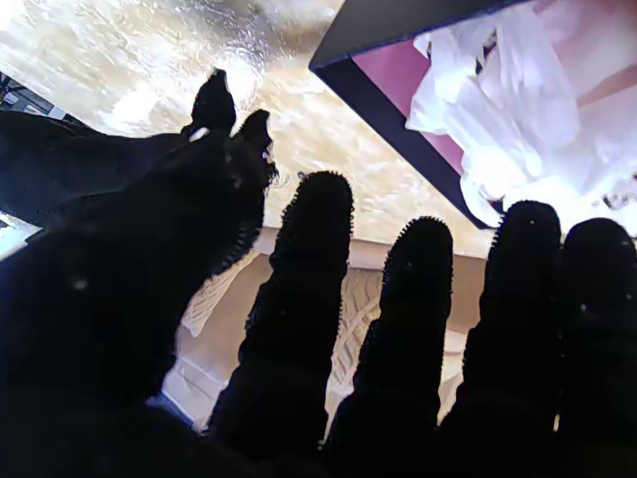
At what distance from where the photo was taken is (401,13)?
15.2 centimetres

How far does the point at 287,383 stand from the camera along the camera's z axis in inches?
4.16

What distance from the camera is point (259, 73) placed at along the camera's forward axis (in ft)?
1.200

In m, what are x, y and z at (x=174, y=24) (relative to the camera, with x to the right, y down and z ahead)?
(-0.104, -0.155, 0.359)

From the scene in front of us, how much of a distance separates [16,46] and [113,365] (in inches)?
24.99

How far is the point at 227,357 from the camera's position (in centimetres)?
73.6

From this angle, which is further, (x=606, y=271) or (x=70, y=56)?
(x=70, y=56)

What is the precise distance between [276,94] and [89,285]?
13.45 inches

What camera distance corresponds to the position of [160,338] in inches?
2.79

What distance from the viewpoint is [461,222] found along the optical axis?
45.9 cm

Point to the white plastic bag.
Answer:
(568, 140)

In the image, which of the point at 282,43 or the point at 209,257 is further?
the point at 282,43

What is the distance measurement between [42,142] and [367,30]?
0.551 ft

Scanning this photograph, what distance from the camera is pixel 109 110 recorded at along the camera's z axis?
0.634 m

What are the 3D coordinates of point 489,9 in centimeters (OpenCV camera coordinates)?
(4.4, -5.9, 12.2)

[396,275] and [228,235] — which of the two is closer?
[228,235]

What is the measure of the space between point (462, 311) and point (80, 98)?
0.537 metres

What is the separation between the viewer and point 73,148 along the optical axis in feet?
0.778
